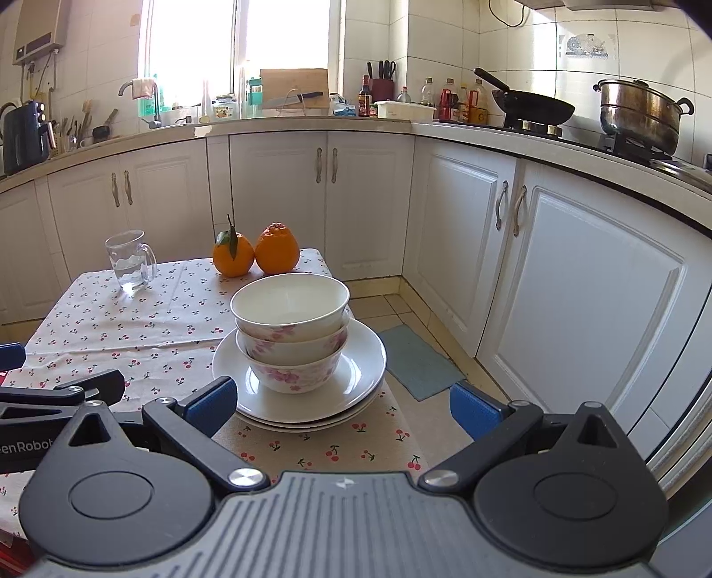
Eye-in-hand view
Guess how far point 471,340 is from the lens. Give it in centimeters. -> 108.9 cm
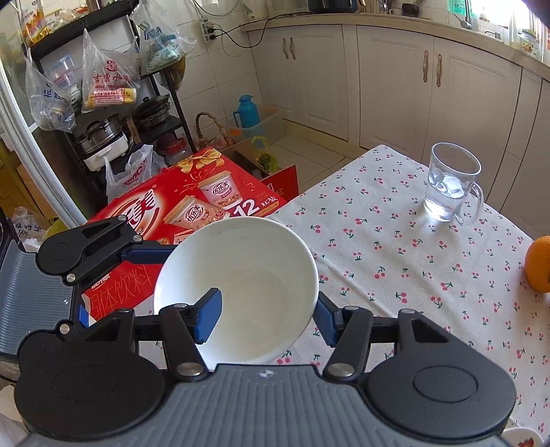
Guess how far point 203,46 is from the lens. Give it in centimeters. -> 123.0 cm
